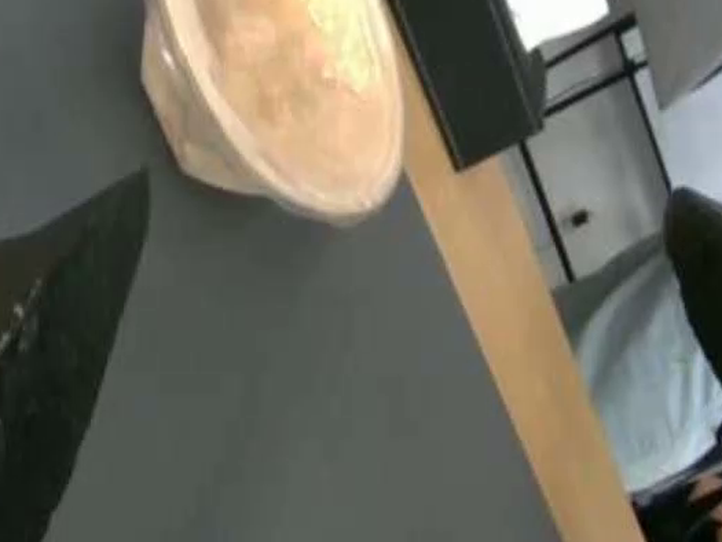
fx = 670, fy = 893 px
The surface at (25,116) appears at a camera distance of 10.1 inches.
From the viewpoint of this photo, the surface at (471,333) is 23.6 inches away.
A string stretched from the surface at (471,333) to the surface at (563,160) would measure 108.9 inches.
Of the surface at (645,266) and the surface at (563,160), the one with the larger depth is the surface at (563,160).
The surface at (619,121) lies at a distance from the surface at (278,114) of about 117.1 inches.
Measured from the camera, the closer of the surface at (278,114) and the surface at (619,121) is the surface at (278,114).
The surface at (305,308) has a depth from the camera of 15.5 inches.
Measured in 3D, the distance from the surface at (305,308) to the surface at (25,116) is 7.1 inches.
